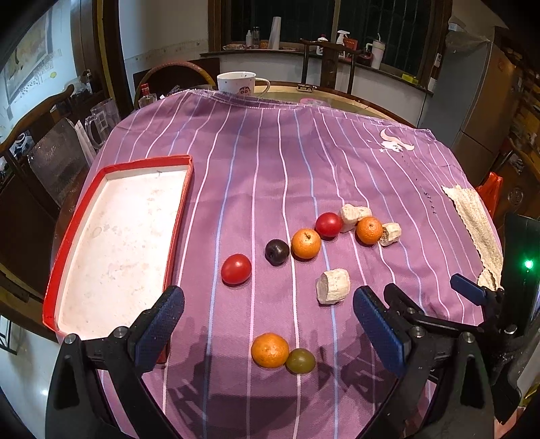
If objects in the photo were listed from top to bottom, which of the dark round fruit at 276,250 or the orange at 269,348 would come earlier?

the dark round fruit

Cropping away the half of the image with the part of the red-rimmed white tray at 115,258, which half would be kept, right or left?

right

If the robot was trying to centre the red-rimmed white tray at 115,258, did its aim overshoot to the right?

yes

